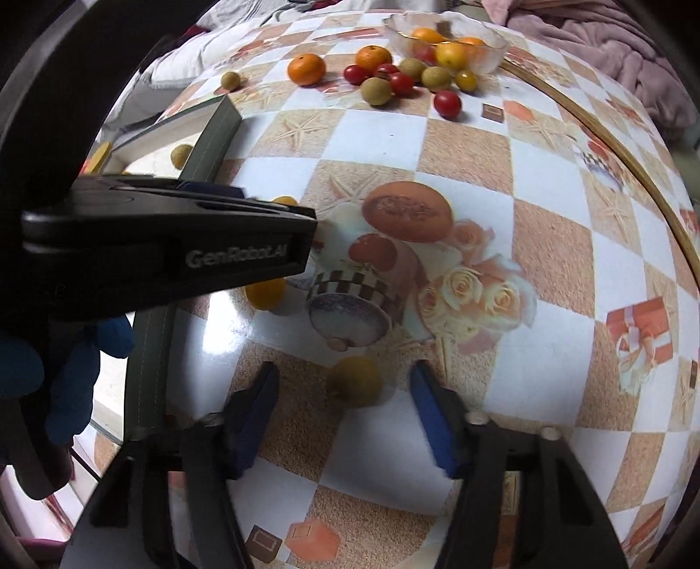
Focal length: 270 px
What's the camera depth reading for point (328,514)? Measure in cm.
About 11.1 centimetres from the camera.
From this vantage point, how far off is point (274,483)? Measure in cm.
Close to 12.0 centimetres.
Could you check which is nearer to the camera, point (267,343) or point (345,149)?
Point (267,343) is closer to the camera.
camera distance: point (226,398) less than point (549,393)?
no
